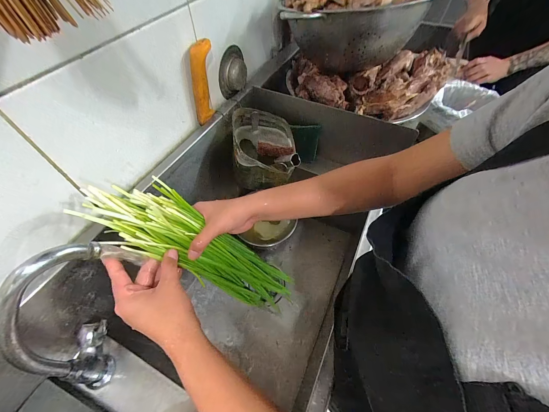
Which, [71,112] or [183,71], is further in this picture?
[183,71]

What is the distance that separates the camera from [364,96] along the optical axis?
532 mm

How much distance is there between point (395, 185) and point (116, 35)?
1.333ft

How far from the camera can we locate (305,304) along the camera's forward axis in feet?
2.00

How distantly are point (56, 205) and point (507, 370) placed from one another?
1.472 feet

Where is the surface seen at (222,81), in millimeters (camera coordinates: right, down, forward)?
(-112, -271, 526)

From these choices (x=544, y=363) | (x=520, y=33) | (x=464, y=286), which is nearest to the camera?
(x=544, y=363)

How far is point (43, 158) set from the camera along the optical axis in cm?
27.9

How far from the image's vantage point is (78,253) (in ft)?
0.77

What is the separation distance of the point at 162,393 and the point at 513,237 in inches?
18.19

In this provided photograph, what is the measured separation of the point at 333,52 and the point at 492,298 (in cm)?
51.1

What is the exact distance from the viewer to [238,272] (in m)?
0.40

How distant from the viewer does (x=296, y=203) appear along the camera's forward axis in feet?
1.21

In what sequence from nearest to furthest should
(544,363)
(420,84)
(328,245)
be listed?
(544,363)
(420,84)
(328,245)

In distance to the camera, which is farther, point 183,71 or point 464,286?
point 183,71

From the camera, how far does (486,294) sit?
0.17 meters

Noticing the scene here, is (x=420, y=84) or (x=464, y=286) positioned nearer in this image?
(x=464, y=286)

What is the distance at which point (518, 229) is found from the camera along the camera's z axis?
16.3 centimetres

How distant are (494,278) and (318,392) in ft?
0.99

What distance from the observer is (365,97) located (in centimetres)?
53.2

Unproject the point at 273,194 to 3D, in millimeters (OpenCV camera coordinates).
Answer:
(-1, -18, 371)

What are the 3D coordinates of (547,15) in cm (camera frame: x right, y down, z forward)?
(92.8, -64.7, 82.1)

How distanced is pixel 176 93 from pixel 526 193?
0.47 metres
